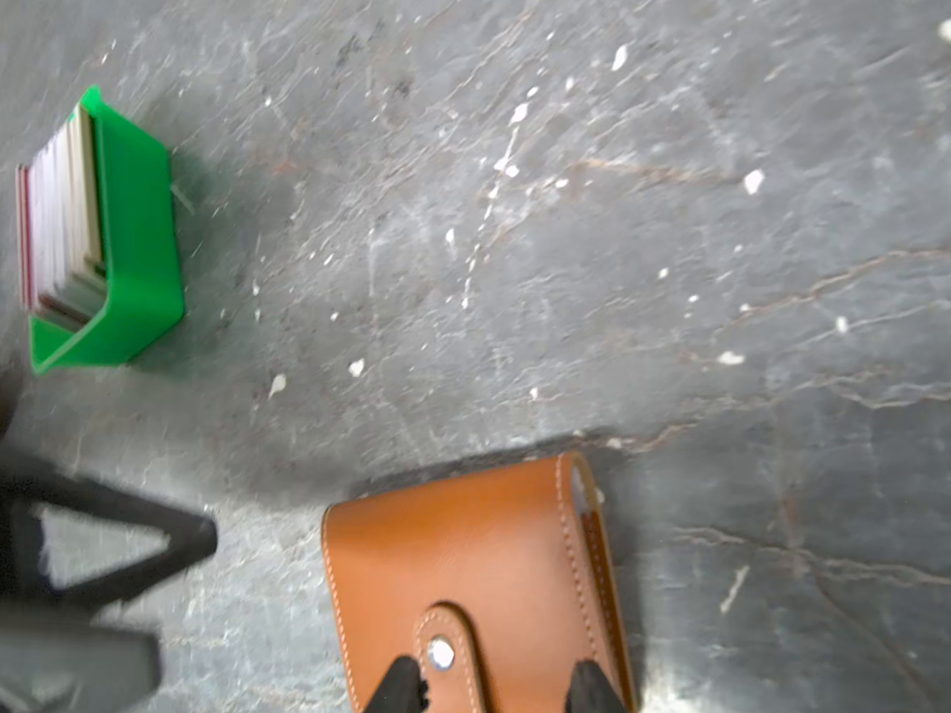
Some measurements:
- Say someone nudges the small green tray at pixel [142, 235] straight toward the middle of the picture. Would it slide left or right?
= right
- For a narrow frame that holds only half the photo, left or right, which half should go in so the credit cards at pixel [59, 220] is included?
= left
